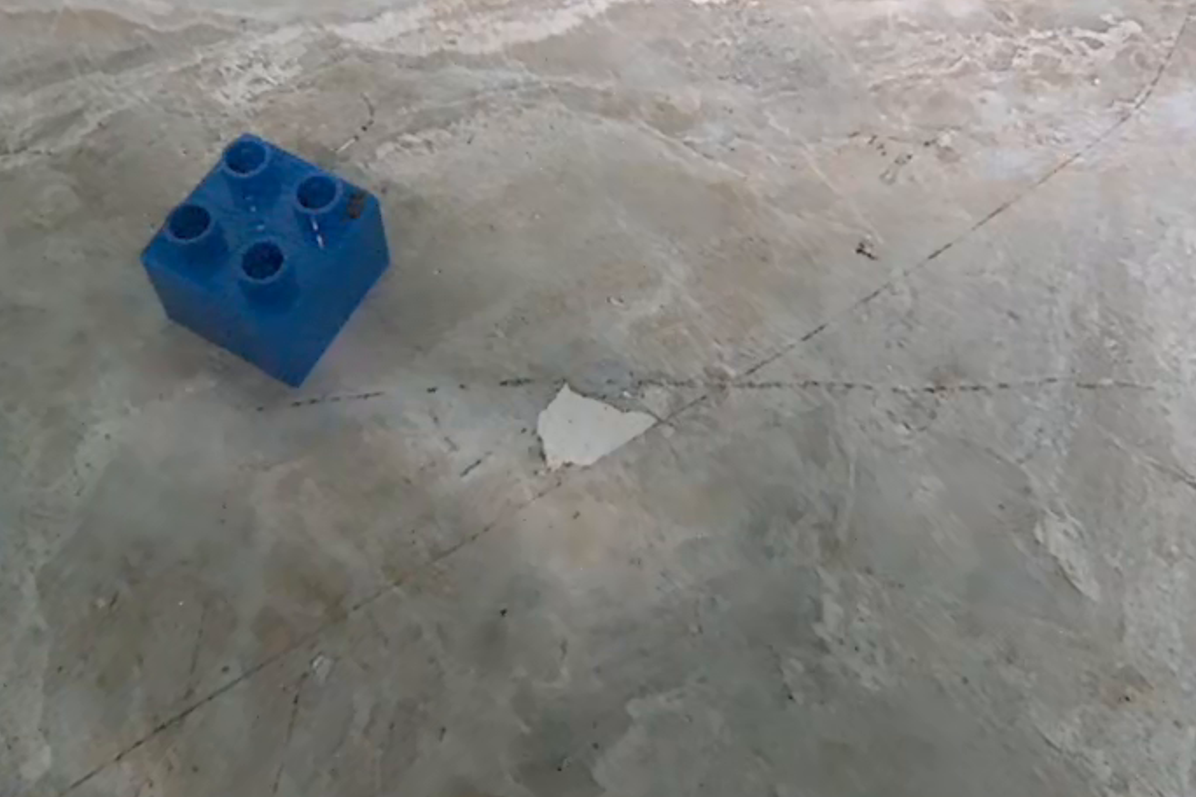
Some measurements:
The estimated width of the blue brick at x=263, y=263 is 4 cm.
